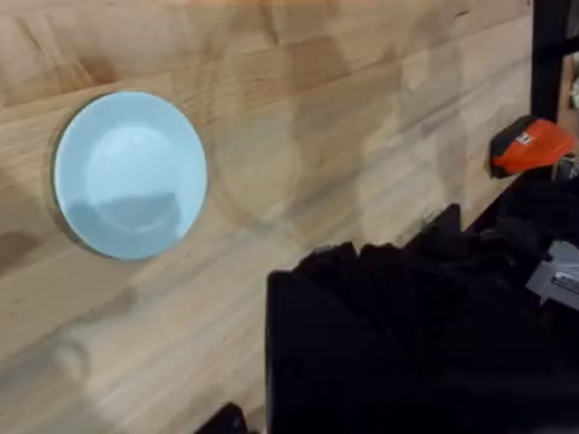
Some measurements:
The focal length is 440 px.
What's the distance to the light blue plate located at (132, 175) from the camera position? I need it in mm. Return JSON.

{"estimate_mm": 297}

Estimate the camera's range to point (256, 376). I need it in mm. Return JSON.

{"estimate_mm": 422}

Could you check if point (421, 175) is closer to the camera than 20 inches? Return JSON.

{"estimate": false}

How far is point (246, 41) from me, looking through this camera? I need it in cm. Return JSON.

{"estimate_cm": 36.8}

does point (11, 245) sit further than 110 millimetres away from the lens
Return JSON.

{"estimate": true}

